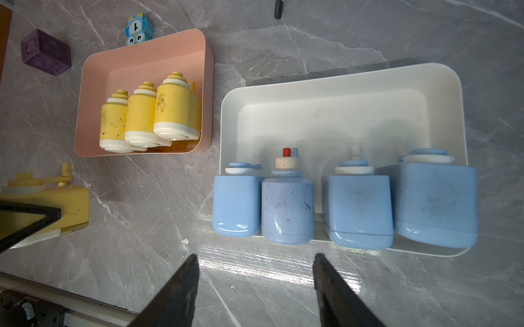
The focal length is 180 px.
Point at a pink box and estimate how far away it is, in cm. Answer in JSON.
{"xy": [117, 68], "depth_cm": 38.1}
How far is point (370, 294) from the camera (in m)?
0.226
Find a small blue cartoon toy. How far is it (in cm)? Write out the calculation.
Position in the image: (139, 31)
Edges: (125, 31), (152, 24)
Apparent size = sqrt((152 - 125)^2 + (31 - 24)^2) = 28 px
Real size ≈ 5.7 cm
Distance = focal length * real size / apparent size = 180 * 5.7 / 28 = 36.6 cm
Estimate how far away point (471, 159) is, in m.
0.213
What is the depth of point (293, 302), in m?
0.250
